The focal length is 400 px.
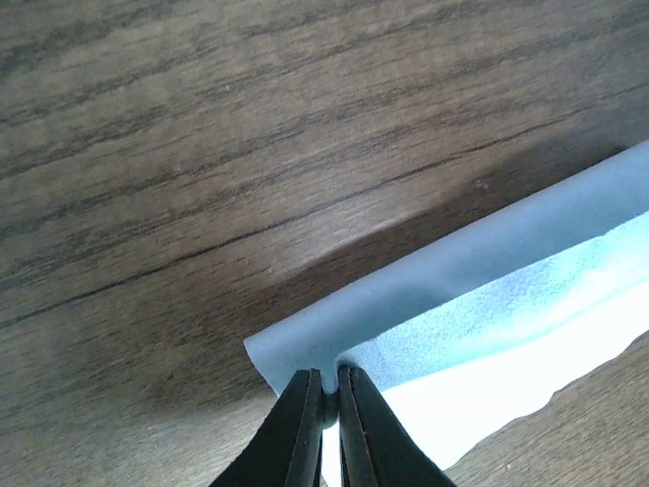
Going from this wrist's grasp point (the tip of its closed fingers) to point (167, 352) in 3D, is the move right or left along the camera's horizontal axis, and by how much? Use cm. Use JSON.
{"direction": "left", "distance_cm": 4.3}

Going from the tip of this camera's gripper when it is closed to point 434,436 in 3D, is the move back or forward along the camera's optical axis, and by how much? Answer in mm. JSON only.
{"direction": "forward", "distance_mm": 30}

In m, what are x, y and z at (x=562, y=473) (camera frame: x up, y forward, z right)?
(-0.087, 0.151, 0.090)

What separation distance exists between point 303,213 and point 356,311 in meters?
0.030

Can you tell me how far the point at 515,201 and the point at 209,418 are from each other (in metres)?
0.112

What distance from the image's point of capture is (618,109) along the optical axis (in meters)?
0.129

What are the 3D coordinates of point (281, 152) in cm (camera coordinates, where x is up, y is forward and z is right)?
(2.4, 10.3, -1.2)

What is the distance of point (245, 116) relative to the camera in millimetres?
99

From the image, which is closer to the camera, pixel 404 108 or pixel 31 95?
pixel 31 95

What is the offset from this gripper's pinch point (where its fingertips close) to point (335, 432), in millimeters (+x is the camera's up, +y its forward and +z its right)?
(-13, 7, 1)

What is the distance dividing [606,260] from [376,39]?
0.093 m

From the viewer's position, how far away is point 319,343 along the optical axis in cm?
10.1

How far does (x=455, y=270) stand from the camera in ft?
0.349

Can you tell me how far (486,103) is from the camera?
0.380 feet

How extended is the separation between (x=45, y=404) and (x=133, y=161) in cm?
6.4

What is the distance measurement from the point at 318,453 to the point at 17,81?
0.103 m

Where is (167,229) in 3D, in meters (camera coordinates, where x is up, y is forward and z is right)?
(0.004, 0.099, -0.040)

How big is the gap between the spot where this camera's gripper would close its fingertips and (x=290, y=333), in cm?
1.8

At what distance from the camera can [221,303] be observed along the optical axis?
105 millimetres

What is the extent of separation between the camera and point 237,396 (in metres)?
0.111

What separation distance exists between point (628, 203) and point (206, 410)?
0.135 meters

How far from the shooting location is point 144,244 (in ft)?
0.320

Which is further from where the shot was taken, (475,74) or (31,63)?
(475,74)

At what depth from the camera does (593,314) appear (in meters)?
0.128
